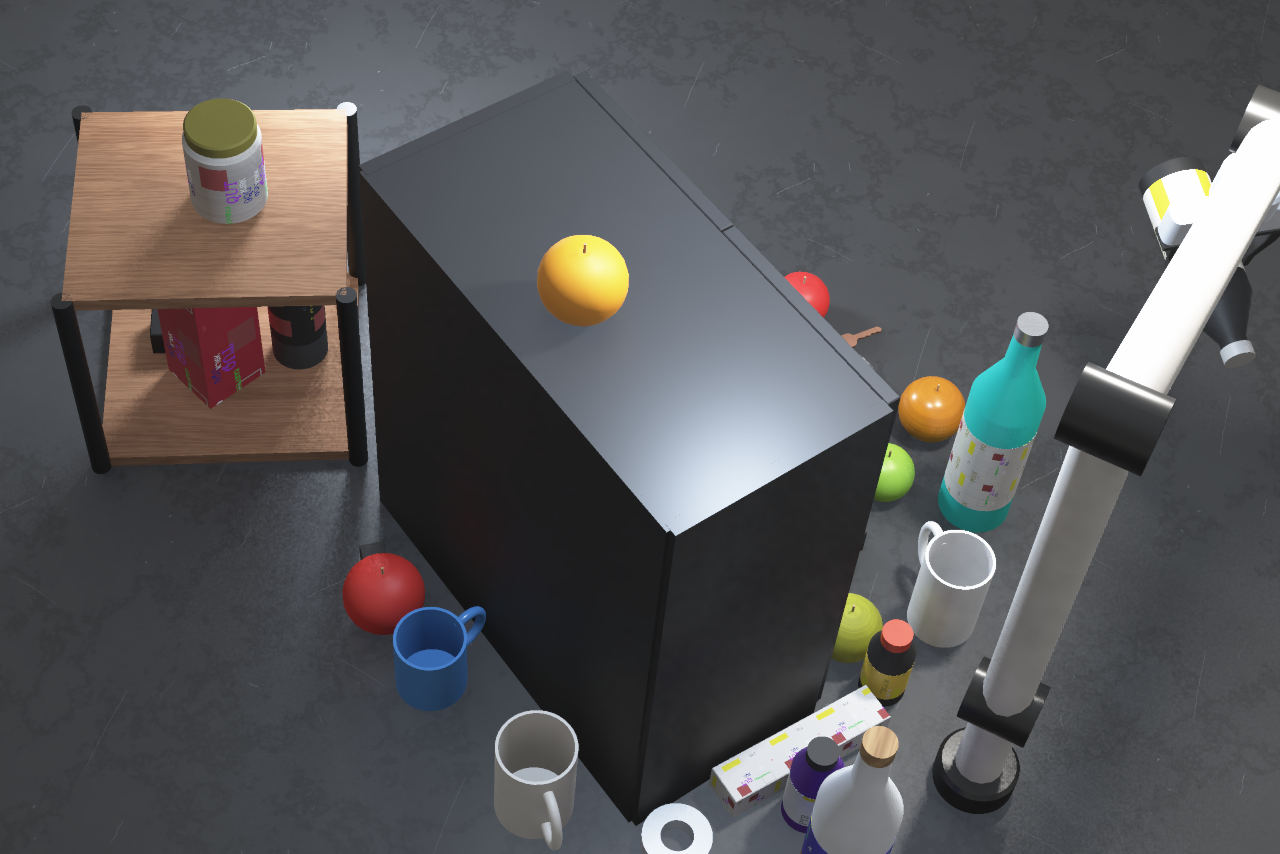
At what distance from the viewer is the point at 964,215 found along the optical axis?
2503 millimetres

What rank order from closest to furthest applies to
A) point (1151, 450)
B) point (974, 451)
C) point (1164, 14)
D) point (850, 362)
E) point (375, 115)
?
1. point (1151, 450)
2. point (850, 362)
3. point (974, 451)
4. point (375, 115)
5. point (1164, 14)

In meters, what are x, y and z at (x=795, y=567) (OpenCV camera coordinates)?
(0.132, 0.120, 1.795)

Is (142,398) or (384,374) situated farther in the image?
(142,398)

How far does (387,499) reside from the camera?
7.161ft

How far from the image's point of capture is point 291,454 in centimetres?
222.1

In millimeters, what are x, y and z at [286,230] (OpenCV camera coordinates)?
(-346, -193, 2066)

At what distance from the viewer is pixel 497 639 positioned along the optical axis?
2.086m

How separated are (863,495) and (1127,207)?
2.982 feet

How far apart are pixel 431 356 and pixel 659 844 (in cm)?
50.7

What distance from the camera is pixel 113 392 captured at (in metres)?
2.251

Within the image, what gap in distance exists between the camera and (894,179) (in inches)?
99.67

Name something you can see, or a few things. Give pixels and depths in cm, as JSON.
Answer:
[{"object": "bottle", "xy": [996, 433], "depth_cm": 209.3}]

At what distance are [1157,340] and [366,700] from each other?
895 mm

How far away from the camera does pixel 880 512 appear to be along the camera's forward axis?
2.238m

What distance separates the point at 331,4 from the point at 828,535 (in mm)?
1197

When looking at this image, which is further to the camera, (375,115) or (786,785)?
(375,115)

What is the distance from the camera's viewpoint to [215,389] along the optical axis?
222.8cm
